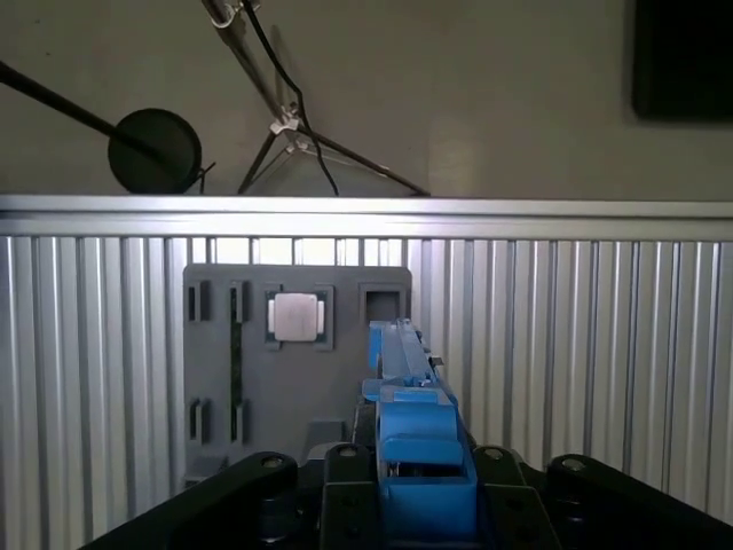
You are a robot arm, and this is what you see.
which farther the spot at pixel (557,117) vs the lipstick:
lipstick not found
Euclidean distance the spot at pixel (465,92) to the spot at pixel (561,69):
28 cm
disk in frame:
yes
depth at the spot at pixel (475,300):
43 cm
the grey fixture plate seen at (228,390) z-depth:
40 cm
